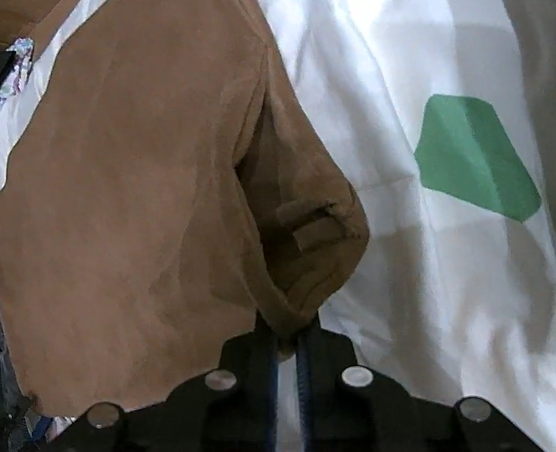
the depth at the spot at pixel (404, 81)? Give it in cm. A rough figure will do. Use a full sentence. The spot at pixel (404, 81) sits 13 cm from the camera.
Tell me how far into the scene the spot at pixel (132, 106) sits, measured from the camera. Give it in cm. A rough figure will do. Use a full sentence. The estimated depth of the spot at pixel (132, 106) from the camera is 21 cm.
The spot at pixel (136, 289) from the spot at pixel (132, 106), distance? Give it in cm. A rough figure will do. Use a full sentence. distance from the spot at pixel (136, 289) to the spot at pixel (132, 106) is roughly 11 cm
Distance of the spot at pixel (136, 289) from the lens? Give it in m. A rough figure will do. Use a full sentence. The distance from the camera to the spot at pixel (136, 289) is 0.22 m.
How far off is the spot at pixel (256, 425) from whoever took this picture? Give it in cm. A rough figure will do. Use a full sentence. The depth of the spot at pixel (256, 425) is 7 cm.
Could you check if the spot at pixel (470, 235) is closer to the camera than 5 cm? Nope.
